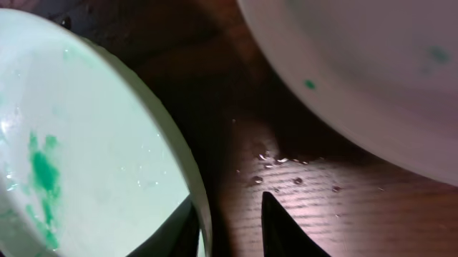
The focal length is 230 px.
I want to know the distance between the gripper fingertips and the plate at pixel column 71, row 143.
(A) 0.052 metres
(B) 0.098 metres
(C) 0.015 metres
(D) 0.028 metres
B
